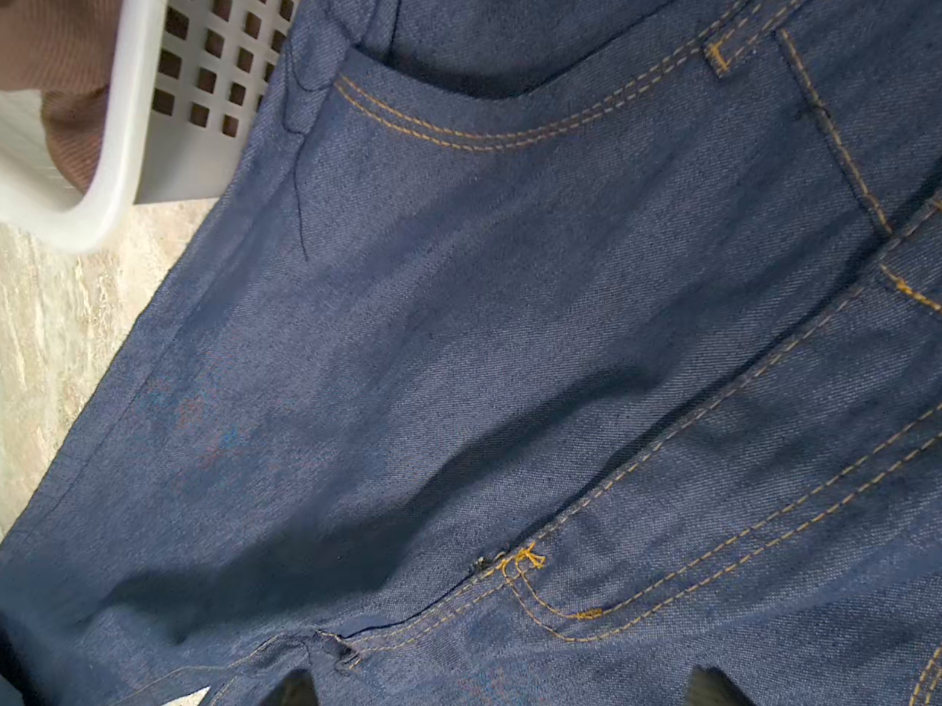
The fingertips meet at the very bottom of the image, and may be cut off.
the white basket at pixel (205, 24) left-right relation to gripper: Left
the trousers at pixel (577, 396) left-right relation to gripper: Right
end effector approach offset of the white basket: 13 centimeters
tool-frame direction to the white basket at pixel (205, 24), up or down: Up
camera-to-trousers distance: 20 centimeters
